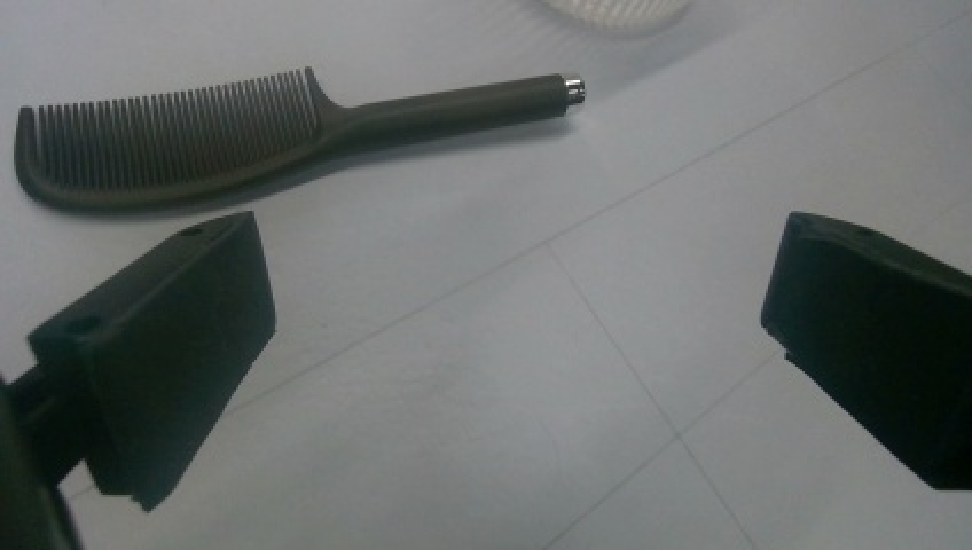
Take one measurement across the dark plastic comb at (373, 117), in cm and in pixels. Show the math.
True size ≈ 21.7 cm
Edge pixels: (17, 167), (583, 88)
Size in pixels = √((583 - 17)² + (167 - 88)²) = 571 px
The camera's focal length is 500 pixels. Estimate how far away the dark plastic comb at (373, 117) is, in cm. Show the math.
Depth = focal length × true size / size in pixels = 500 × 21.7 / 571 = 19.0 cm
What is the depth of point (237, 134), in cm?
19.3
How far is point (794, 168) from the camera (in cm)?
25.8
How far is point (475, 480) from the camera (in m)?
0.171
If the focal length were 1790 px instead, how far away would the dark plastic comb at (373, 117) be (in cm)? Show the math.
Depth = focal length × true size / size in pixels = 1790 × 21.7 / 571 = 68.0 cm
